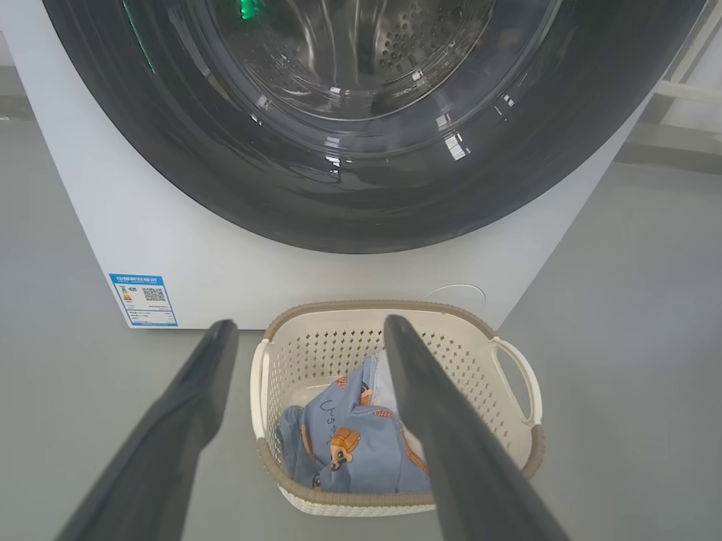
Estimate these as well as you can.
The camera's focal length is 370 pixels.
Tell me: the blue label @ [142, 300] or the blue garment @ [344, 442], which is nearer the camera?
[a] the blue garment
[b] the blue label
a
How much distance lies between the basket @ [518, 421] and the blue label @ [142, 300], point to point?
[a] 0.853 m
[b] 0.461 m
b
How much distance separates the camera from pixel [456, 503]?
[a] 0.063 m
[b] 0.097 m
a
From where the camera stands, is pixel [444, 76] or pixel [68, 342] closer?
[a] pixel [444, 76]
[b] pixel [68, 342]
a
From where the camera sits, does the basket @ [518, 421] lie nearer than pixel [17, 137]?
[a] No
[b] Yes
b
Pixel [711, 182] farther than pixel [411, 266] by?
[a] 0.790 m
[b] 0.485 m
a
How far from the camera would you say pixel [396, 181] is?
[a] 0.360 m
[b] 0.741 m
a
